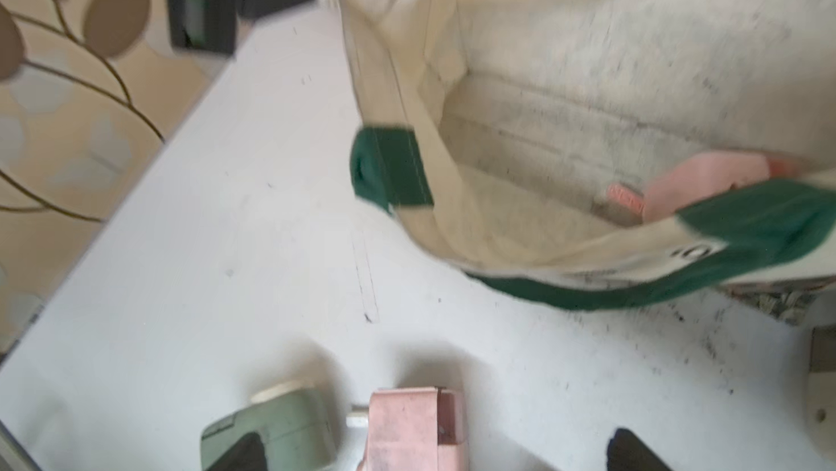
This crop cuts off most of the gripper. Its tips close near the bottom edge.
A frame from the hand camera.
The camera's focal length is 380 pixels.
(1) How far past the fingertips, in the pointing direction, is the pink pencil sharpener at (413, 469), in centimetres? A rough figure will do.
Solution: Around 10 centimetres forward.
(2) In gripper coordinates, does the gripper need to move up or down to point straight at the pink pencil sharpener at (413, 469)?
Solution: It's down.
